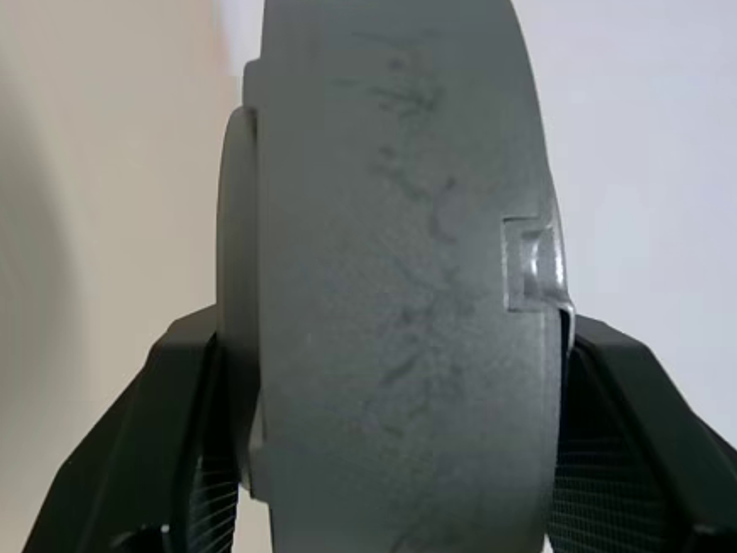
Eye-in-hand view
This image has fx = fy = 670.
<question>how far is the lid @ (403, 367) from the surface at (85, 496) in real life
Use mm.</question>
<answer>33mm</answer>
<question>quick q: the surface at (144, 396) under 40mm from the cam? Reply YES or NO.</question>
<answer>NO</answer>
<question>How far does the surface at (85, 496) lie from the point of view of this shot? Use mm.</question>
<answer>62mm</answer>
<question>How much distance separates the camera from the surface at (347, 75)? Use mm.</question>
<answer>77mm</answer>
